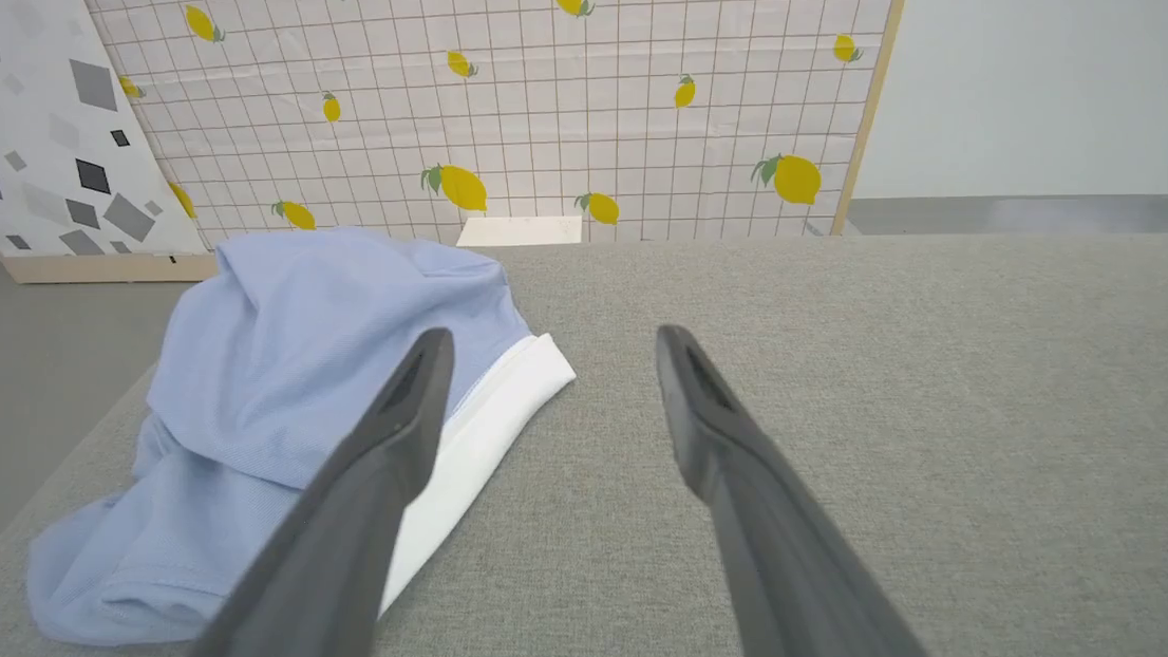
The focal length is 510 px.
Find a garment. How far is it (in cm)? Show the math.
Pixel: (304, 369)
Edge pixels: (131, 643), (449, 247)
Size in pixels = sqrt((449 - 131)^2 + (643 - 247)^2) = 508 px
Real size: about 25.0 cm
Depth = focal length * real size / size in pixels = 510 * 25.0 / 508 = 25.1 cm
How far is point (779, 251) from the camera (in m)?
0.410
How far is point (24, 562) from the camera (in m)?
0.246
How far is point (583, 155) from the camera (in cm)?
89.5
